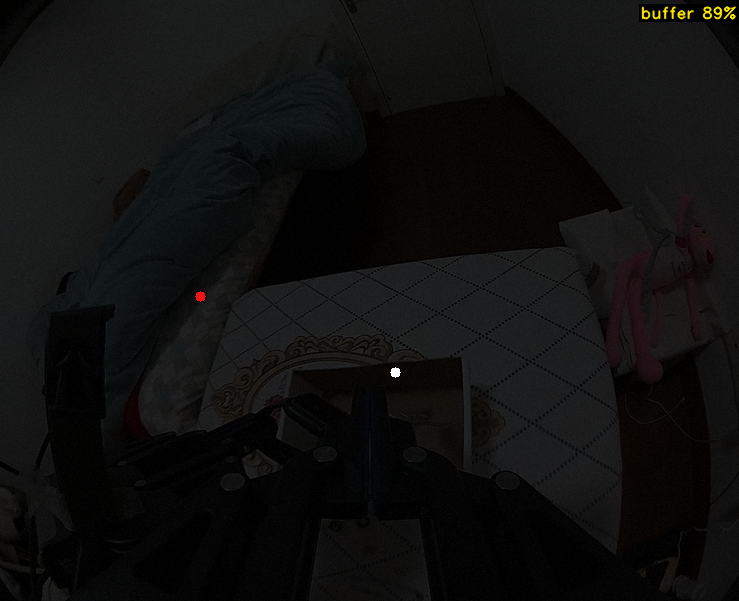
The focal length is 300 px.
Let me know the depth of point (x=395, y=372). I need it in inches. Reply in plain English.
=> Approximately 11.0 inches.
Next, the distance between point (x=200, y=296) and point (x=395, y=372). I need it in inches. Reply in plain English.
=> Best guess: 17.7 inches.
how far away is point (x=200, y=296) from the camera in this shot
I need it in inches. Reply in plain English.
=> Looks like 20.9 inches.
